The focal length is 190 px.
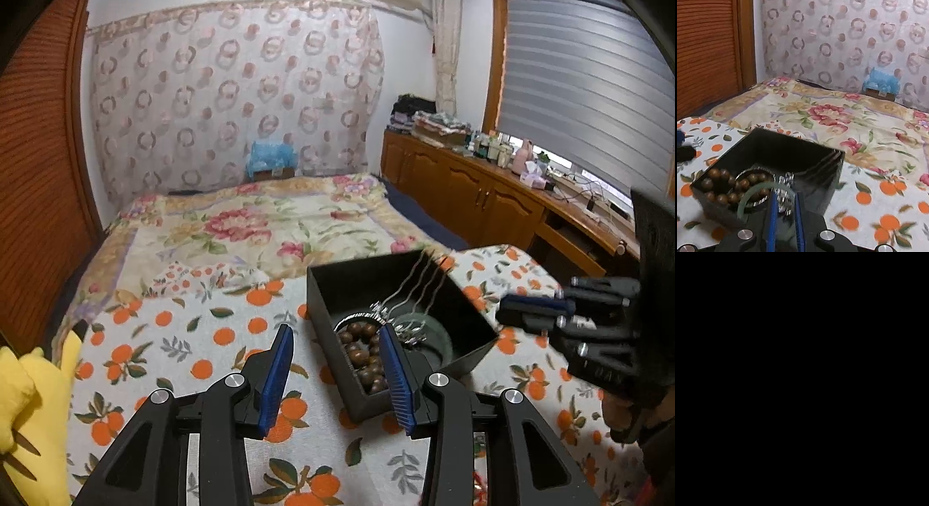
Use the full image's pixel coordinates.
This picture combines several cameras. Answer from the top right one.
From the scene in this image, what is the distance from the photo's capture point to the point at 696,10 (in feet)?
2.597

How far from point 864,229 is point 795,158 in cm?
12.5

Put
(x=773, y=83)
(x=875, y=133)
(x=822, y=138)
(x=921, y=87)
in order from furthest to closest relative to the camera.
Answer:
(x=921, y=87) > (x=773, y=83) > (x=875, y=133) > (x=822, y=138)

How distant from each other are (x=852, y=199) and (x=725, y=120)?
789 mm

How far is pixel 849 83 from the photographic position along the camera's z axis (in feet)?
6.594

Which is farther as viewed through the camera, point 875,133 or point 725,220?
point 875,133

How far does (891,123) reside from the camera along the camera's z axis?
1.034 meters

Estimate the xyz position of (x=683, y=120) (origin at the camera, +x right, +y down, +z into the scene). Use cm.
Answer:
(-28.9, -2.2, 39.3)

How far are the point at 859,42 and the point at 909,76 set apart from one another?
24.34 inches

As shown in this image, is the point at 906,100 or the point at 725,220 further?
the point at 906,100

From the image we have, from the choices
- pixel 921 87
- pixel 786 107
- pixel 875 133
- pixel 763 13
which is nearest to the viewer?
pixel 875 133

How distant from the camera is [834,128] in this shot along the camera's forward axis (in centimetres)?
94.5

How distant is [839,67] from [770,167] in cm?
190.8

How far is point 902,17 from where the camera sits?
1460 millimetres

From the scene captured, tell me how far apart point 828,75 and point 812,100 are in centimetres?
91.8

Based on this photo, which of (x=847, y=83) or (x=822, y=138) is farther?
(x=847, y=83)

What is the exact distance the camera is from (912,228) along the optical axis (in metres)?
0.181

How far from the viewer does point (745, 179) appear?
0.730 feet

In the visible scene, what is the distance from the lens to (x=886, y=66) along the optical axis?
69.90 inches

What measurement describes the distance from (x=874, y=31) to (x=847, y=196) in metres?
1.916

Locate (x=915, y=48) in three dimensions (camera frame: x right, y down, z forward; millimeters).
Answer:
(1151, -818, 1544)

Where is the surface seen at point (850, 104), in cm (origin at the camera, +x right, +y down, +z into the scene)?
(32.0, -14.4, 121.9)

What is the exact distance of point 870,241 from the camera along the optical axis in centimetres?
17.2
